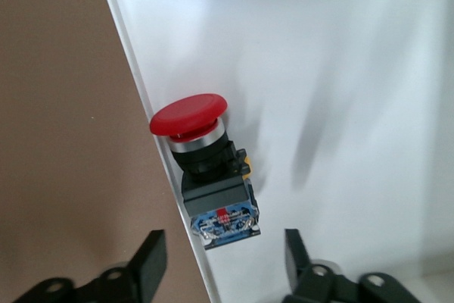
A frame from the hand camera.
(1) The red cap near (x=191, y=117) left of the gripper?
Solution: yes
